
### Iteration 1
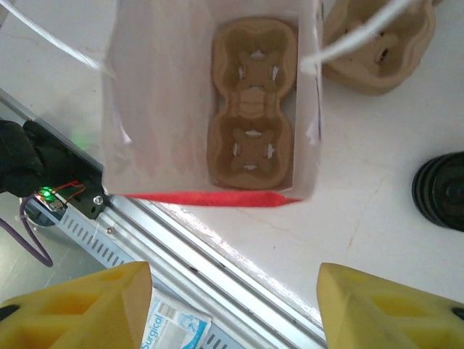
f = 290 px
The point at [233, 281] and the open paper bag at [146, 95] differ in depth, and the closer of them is the open paper bag at [146, 95].
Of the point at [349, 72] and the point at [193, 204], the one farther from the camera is the point at [349, 72].
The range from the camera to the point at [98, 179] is 44 centimeters.

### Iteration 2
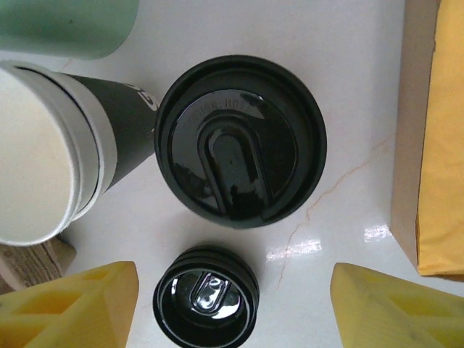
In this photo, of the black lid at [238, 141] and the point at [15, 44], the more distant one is the point at [15, 44].
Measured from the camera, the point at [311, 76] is 21 centimeters away.

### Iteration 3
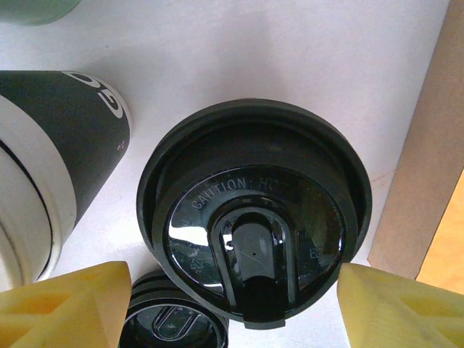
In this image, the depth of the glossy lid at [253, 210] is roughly 9 centimeters.
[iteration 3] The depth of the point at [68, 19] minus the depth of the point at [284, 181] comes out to 8 centimeters.
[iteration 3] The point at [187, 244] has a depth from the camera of 10 centimeters.
